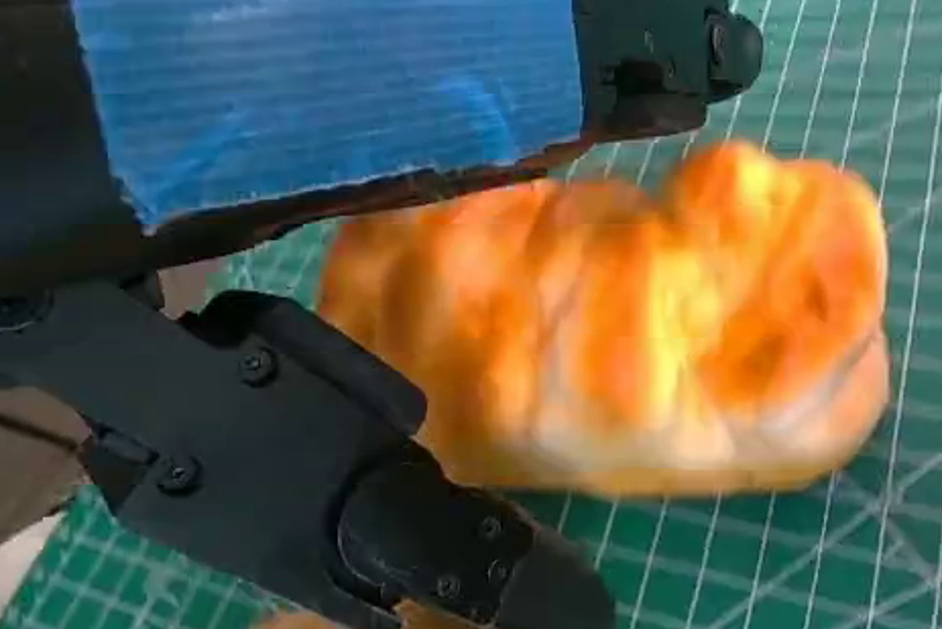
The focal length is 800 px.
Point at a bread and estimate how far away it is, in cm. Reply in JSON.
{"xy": [609, 338], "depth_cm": 12.8}
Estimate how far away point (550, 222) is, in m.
0.140
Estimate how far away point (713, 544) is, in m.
0.149
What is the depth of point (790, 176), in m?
0.140
